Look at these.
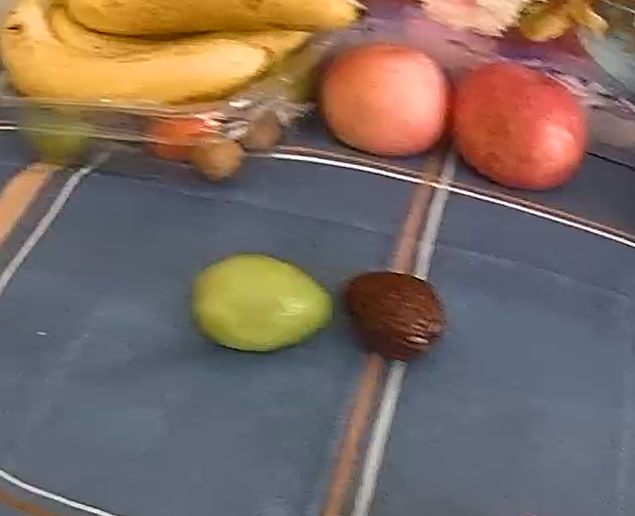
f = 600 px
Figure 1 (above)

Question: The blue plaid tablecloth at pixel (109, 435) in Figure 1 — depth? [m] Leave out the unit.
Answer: 0.215

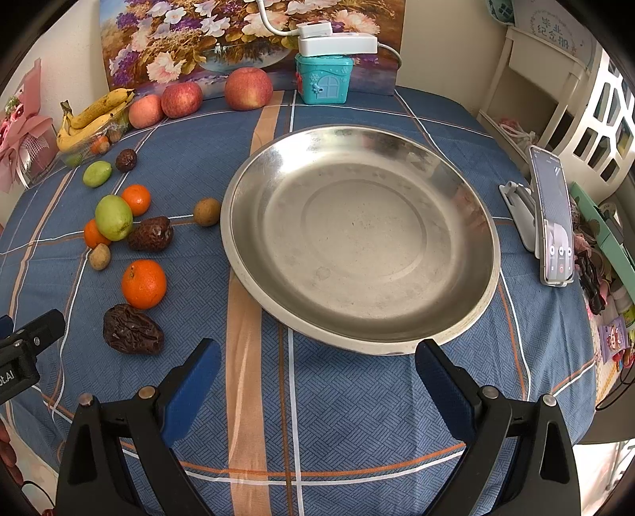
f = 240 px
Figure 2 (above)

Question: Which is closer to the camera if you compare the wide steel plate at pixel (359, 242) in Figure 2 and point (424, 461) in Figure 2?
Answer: point (424, 461) in Figure 2

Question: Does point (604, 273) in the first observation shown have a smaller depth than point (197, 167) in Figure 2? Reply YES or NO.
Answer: NO

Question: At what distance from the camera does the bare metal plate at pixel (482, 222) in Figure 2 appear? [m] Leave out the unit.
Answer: 0.180

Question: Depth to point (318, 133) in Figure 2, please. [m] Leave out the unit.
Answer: 0.224

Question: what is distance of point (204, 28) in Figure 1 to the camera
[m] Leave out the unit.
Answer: 0.319

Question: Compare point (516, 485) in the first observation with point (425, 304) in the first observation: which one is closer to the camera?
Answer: point (516, 485) in the first observation

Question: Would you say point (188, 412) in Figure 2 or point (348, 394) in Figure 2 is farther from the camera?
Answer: point (348, 394) in Figure 2

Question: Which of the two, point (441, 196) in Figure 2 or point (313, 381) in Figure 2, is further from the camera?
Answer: point (441, 196) in Figure 2

